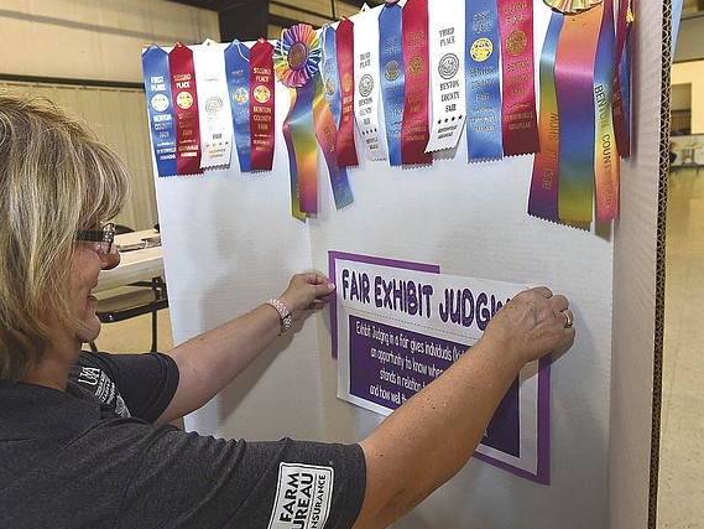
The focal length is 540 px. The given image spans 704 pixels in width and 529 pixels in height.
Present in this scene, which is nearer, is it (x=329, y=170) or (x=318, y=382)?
(x=329, y=170)

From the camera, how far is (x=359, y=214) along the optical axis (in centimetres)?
107

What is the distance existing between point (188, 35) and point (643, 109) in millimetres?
6871

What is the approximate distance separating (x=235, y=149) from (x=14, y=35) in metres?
4.96

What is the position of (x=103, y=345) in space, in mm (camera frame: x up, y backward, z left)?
(-548, -3581, 1706)

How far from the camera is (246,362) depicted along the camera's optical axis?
1.09 m

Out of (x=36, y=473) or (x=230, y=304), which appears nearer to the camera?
(x=36, y=473)

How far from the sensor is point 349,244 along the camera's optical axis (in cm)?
111

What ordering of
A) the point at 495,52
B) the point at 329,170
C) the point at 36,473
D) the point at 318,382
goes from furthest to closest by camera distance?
1. the point at 318,382
2. the point at 329,170
3. the point at 495,52
4. the point at 36,473

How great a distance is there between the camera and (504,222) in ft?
2.85

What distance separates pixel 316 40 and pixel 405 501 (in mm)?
814

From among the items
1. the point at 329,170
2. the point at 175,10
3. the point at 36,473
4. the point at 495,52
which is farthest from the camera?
the point at 175,10

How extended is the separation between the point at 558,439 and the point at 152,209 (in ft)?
20.3

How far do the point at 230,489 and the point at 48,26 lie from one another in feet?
19.3

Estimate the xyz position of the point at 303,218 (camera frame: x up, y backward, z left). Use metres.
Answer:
(0.10, -1.17, 0.11)

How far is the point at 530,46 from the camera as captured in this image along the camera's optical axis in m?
0.76

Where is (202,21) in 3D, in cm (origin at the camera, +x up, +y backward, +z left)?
(305, -649, 189)

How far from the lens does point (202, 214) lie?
118 centimetres

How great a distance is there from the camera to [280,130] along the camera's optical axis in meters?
1.12

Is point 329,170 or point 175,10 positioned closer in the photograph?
point 329,170

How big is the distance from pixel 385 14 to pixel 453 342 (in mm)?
577

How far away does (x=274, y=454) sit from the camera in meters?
0.55

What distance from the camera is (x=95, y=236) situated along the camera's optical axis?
58 centimetres
